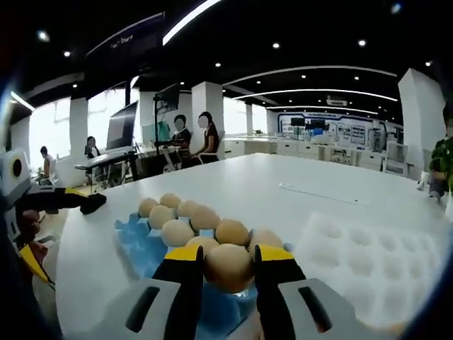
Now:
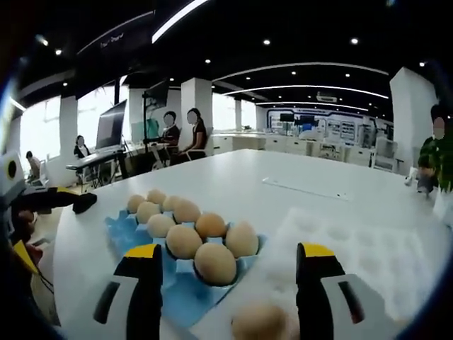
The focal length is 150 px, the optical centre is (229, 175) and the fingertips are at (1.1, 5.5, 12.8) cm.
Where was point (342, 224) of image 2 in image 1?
[363, 229]
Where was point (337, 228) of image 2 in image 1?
[359, 233]
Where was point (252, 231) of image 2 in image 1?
[277, 241]
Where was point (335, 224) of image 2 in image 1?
[356, 229]
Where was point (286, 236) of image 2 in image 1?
[310, 243]
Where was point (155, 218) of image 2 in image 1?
[170, 224]
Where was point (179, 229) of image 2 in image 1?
[198, 237]
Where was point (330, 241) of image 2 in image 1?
[353, 246]
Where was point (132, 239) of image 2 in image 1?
[144, 245]
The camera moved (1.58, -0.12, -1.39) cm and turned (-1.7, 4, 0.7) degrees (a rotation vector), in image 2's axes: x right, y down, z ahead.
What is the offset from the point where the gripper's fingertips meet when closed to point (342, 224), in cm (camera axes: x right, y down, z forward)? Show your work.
In image 1: (363, 229)
Lens distortion: too large to triangulate
Depth ≈ 17.9 cm
Right of the camera ≈ 18.2 cm
Down from the camera ≈ 7.7 cm
Offset = (right, down, depth) - fingertips = (18.2, 7.7, 17.9) - (1.1, 5.5, 12.8) = (17.1, 2.2, 5.1) cm
Between the fingers? no
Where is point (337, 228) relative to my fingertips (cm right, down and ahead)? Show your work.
In image 1: (359, 233)
Lens distortion: too large to triangulate
Depth ≈ 17.3 cm
Right of the camera ≈ 16.6 cm
Down from the camera ≈ 8.0 cm
Offset = (right, down, depth) - fingertips = (16.6, 8.0, 17.3) - (1.1, 5.5, 12.8) = (15.5, 2.5, 4.5) cm
Between the fingers? no
